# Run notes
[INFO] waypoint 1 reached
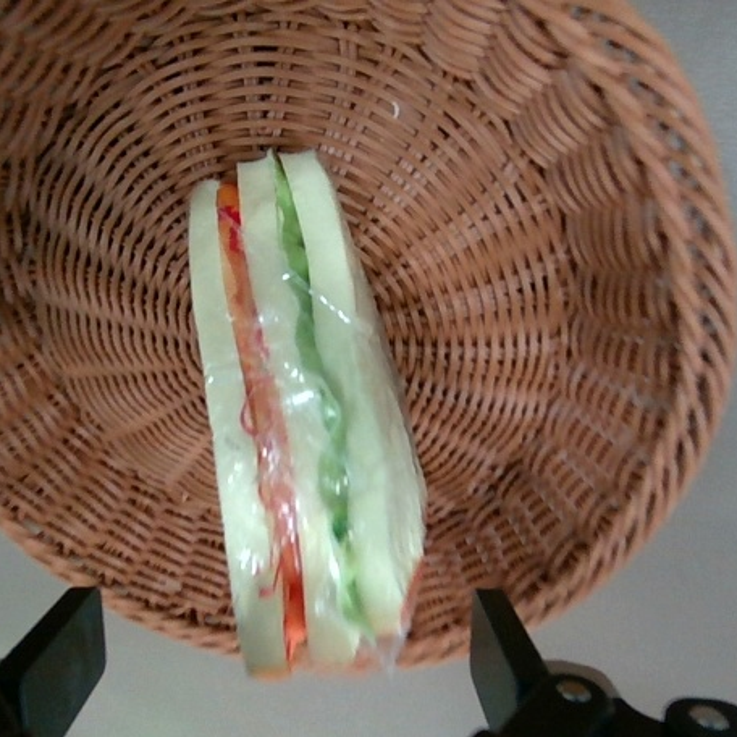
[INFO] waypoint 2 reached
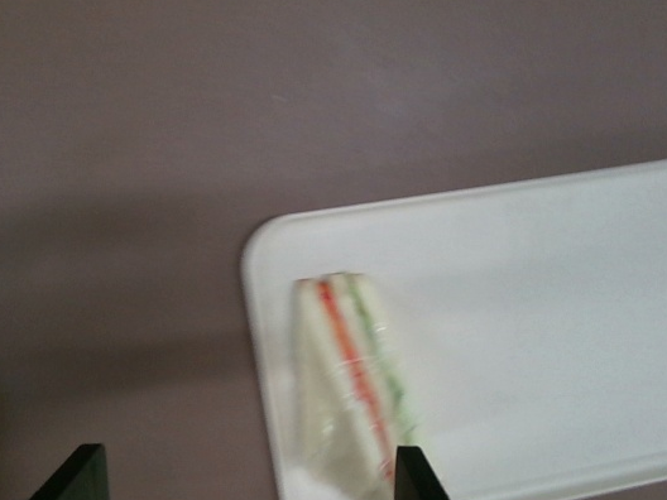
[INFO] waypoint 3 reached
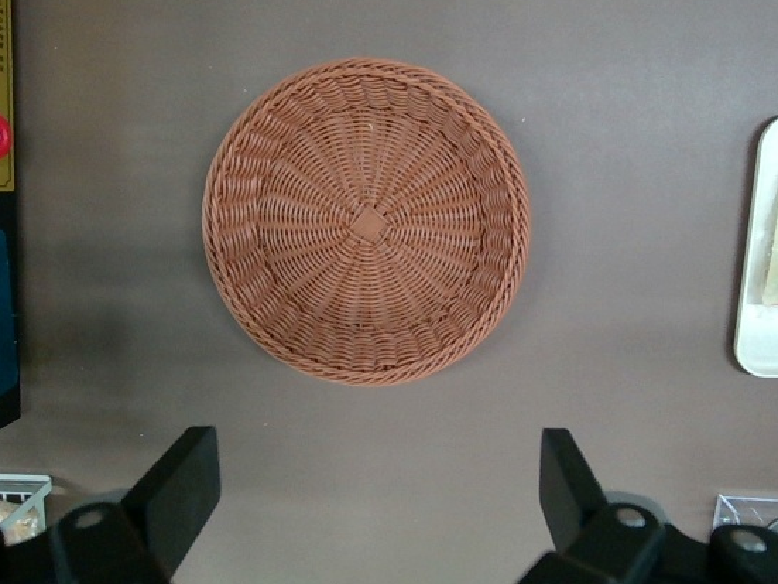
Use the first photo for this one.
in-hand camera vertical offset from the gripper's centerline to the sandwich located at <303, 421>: up 4 cm
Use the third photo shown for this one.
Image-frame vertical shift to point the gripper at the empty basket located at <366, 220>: up
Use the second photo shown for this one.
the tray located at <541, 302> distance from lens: 36 cm
